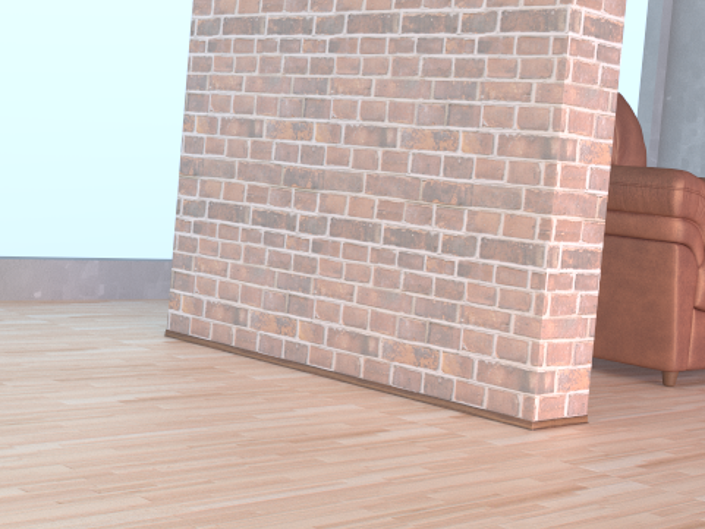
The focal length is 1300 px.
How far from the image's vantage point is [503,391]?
9.68 ft

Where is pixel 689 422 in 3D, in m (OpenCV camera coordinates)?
(0.82, 0.39, 3.13)

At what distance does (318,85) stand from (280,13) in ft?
0.87

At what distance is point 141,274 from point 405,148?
6.14 feet

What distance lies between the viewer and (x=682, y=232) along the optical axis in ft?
11.8

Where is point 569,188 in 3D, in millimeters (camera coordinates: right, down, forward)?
(486, -171, 2880)

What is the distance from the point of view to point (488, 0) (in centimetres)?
299

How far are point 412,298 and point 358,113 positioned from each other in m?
0.51

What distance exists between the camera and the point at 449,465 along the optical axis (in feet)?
8.14

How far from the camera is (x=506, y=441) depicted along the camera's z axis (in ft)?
8.98

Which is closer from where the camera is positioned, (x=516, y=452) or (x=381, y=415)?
(x=516, y=452)

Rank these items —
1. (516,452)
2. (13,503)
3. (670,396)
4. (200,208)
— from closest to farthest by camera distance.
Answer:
(13,503) → (516,452) → (670,396) → (200,208)

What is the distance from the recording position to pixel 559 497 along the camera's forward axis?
7.50ft

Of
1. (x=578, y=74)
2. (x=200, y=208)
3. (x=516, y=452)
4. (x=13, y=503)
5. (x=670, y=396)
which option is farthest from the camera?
(x=200, y=208)

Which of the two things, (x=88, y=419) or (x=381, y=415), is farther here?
(x=381, y=415)

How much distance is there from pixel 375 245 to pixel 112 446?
1036mm

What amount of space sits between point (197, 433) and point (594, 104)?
114cm

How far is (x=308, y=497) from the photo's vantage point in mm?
2168

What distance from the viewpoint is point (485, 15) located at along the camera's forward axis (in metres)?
3.00

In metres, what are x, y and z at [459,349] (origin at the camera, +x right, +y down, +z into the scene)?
(0.25, 0.20, 3.05)

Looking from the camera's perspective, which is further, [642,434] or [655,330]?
[655,330]

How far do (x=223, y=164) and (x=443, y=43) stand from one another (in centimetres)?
89

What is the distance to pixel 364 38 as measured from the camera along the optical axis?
3.30 meters
